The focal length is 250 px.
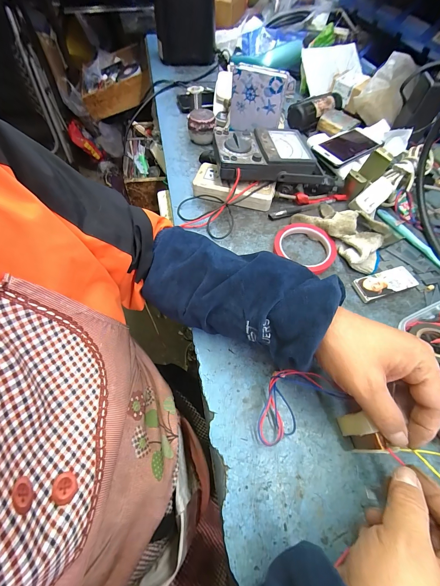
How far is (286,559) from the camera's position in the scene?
189 millimetres

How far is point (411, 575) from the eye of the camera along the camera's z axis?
0.517ft

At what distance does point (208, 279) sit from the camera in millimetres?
277

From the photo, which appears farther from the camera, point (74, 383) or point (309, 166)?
point (309, 166)

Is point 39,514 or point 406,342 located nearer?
point 39,514

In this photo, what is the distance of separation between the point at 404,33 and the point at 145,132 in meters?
0.728

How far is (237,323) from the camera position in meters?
0.262

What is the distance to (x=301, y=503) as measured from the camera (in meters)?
0.247

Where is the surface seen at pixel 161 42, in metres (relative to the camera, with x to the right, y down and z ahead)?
(-0.179, -0.773, 0.770)

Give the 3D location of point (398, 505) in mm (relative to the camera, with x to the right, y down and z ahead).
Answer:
(138, 164, 193)

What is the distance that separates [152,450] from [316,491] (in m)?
0.178

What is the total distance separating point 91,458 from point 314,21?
1.187 meters

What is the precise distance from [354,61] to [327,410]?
0.899 m

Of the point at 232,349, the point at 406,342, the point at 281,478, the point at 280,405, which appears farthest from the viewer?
the point at 232,349

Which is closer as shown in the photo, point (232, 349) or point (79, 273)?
point (79, 273)

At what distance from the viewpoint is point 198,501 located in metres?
0.366

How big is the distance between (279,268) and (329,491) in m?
0.233

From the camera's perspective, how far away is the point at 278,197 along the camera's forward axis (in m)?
0.476

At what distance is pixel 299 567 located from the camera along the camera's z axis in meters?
0.180

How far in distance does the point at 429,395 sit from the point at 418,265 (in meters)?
0.289

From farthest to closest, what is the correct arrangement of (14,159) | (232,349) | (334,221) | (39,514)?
1. (334,221)
2. (232,349)
3. (14,159)
4. (39,514)

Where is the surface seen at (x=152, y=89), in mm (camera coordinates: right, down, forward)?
(-201, -610, 749)

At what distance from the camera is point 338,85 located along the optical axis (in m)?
0.627
